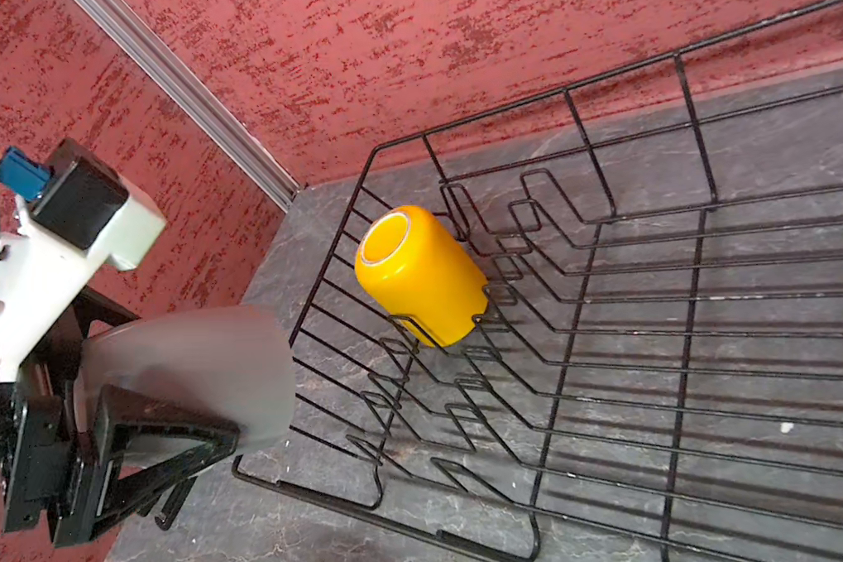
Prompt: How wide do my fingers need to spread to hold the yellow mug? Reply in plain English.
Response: Edge to edge, the yellow mug spans 7.7 cm.

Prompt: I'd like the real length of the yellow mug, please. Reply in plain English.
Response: Lengthwise, the yellow mug comes in at around 11.7 cm.

